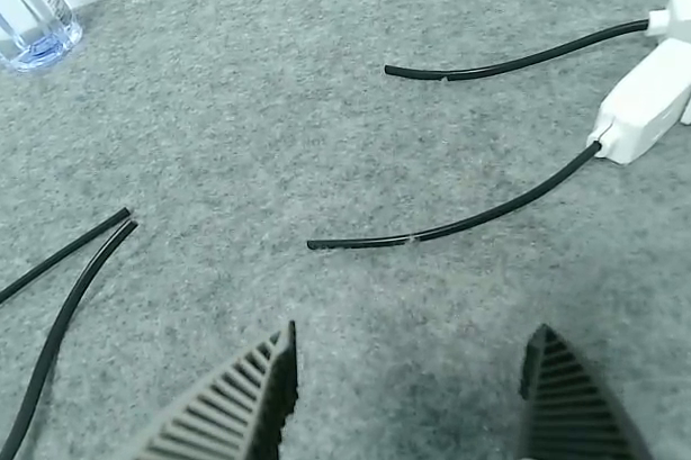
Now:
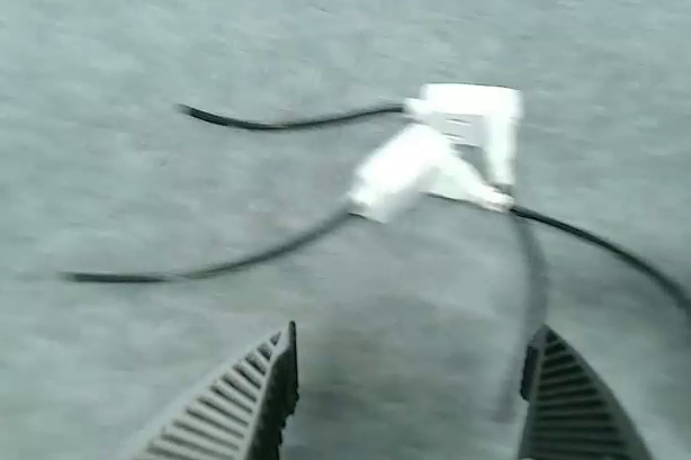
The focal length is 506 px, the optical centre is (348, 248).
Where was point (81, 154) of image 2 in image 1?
[298, 128]
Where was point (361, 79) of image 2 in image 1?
[574, 3]
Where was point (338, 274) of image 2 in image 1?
[583, 226]
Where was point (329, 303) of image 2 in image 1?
[577, 258]
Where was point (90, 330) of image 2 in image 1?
[335, 294]
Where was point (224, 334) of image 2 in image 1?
[465, 296]
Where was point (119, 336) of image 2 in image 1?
[363, 300]
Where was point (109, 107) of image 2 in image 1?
[315, 79]
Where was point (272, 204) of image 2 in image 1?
[493, 155]
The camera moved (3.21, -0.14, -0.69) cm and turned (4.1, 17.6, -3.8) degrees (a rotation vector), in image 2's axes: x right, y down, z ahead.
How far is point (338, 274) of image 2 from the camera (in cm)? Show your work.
Same point in image 1: (583, 226)
Lens distortion: small
Without the rotation = (583, 226) rotated by (-4.1, -17.6, 3.8) degrees = (413, 272)
Shift in x = 413 − 338 = 75 px
Pixels from centre = 413 − 348 = 65 px
Depth = (focal length × move right − pixels from centre × move ahead) / shift = (506 × 3.21 − 65 × (-0.69)) / 75 = (1624.26 − (-44.85)) / 75 = 1669.11 / 75 = 22.3 cm
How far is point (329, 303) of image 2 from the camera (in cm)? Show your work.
Same point in image 1: (577, 258)
Lens distortion: small
Without the rotation = (577, 258) rotated by (-4.1, -17.6, 3.8) degrees = (406, 301)
Shift in x = 406 − 329 = 77 px
Pixels from centre = 406 − 348 = 58 px
Depth = (focal length × move right − pixels from centre × move ahead) / shift = (506 × 3.21 − 58 × (-0.69)) / 77 = (1624.26 − (-40.02)) / 77 = 1664.28 / 77 = 21.6 cm
